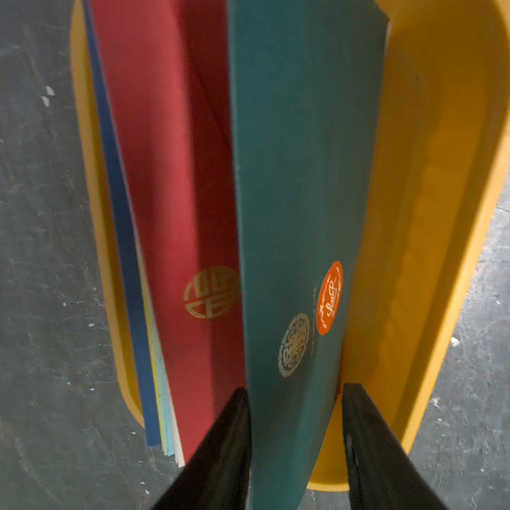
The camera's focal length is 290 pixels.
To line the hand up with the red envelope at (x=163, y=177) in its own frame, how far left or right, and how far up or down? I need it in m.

Left 0.044 meters, then up 0.064 meters.

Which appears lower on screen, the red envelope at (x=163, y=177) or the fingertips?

The fingertips.

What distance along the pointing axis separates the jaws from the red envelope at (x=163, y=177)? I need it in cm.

3.1 centimeters.

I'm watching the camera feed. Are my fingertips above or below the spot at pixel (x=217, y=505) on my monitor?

Above.

